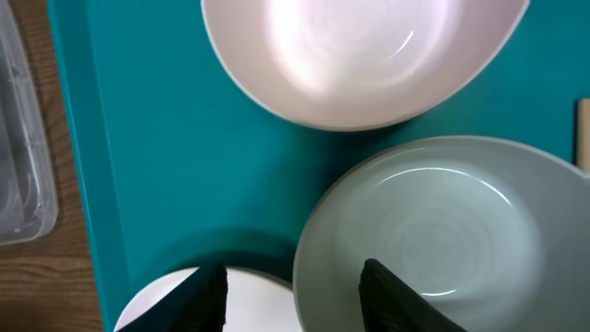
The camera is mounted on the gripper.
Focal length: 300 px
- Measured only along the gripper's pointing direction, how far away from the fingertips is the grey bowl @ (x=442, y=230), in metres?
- 0.049 metres
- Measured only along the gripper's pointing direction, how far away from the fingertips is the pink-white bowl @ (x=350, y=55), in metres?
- 0.090 metres
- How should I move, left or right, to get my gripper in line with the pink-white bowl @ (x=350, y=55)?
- Right
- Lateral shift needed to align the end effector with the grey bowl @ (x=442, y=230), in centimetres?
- Right by 7.4 centimetres
